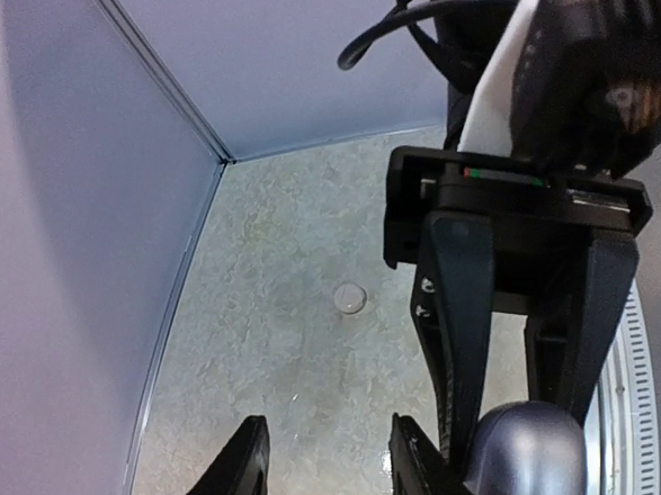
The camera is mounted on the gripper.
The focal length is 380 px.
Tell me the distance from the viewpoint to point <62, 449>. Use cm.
47.4 cm
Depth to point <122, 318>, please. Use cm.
65.0 cm
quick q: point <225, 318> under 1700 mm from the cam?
yes
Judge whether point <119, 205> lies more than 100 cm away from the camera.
no
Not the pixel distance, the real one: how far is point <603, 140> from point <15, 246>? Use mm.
670 mm
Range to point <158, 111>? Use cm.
77.2 cm
